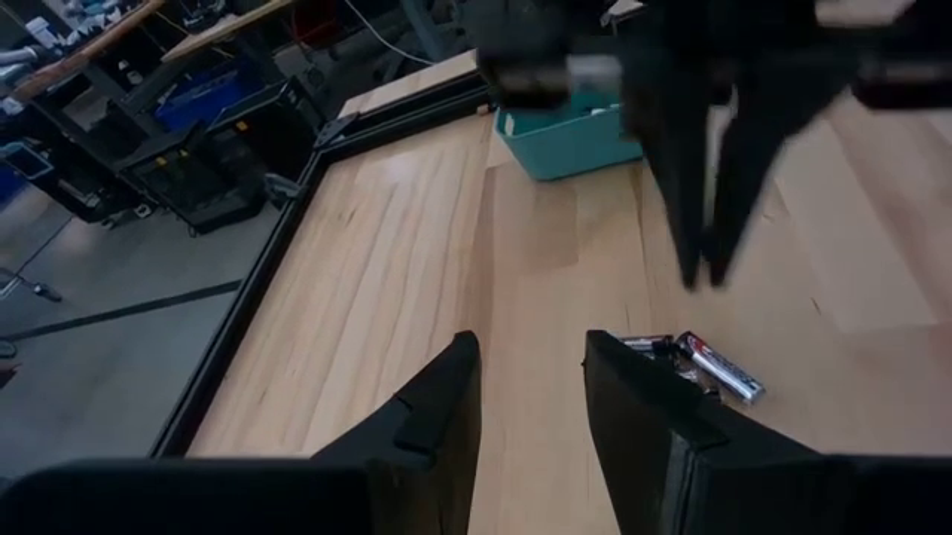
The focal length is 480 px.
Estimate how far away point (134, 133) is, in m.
3.143
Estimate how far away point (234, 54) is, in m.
3.170
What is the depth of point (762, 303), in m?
0.277
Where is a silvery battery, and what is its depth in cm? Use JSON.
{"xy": [708, 358], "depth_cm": 26.2}
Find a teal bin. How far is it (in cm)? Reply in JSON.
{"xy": [563, 141], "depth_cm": 38.6}
